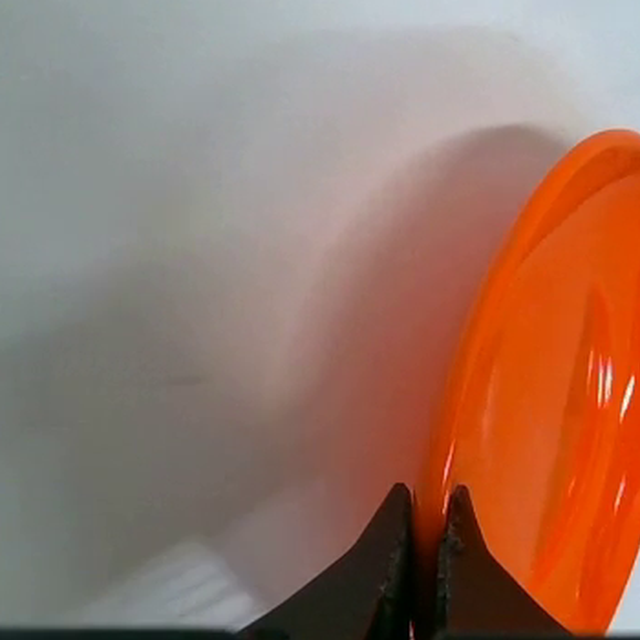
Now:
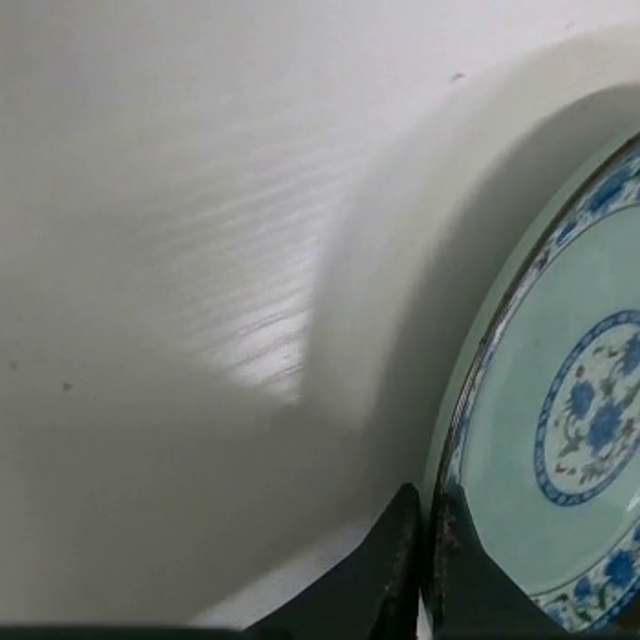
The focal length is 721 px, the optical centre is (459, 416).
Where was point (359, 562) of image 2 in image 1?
on the gripper
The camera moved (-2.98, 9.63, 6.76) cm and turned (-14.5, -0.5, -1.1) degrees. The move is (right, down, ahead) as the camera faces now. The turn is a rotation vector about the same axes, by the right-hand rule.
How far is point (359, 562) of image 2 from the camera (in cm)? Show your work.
Match in image 1: it moves with the camera, so can't triangulate
Depth ≈ 10.0 cm
